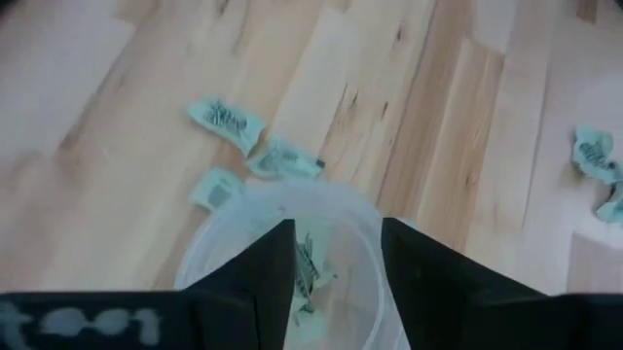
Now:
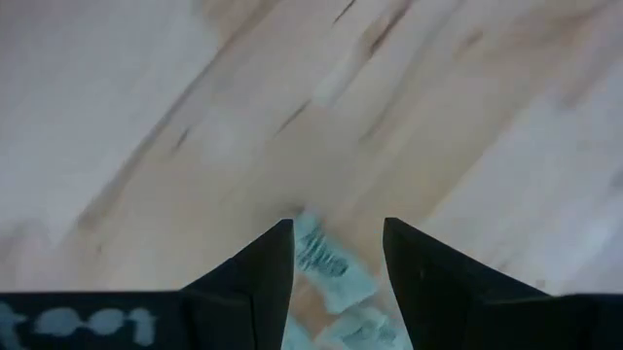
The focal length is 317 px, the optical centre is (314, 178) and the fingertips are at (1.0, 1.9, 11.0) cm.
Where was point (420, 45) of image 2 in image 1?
[246, 2]
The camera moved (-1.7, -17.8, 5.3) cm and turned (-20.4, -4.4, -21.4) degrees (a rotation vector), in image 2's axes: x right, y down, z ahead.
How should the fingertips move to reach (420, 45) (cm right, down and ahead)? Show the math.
In image 1: (246, 2)
Lens distortion: small
With the camera's turn undone = (246, 2) rotated by (20.4, 4.4, 21.4) degrees = (370, -202)
Shift in y = -202 - 45 = -247 px
Pixels from centre = -202 - 178 = -380 px
Depth = (focal length × move down - pixels from centre × move ahead) / shift = (317 × (-17.8) - (-380) × 5.3) / (-247) = (-5642.6 - (-2014)) / (-247) = -3628.6 / (-247) = 14.7 cm
Right of the camera ≈ 5.0 cm
Down from the camera ≈ -6.3 cm
Offset = (right, down, depth) - fingertips = (5.0, -6.3, 14.7) - (1.0, 1.9, 11.0) = (4.0, -8.2, 3.7) cm
Between the fingers? no
